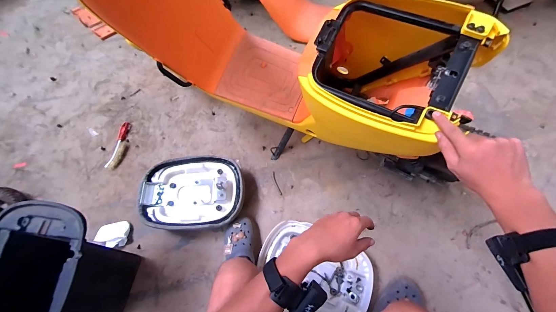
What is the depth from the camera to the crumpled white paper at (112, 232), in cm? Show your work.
Opposite edges: (96, 233), (129, 233)
Physical span parallel to the image plane ≈ 11.9 cm
Span in the image = 129 - 96 = 33 px
Focal length ≈ 240 px
Distance = focal length · physical span / span in the image = 240 · 11.9 / 33 = 86.5 cm
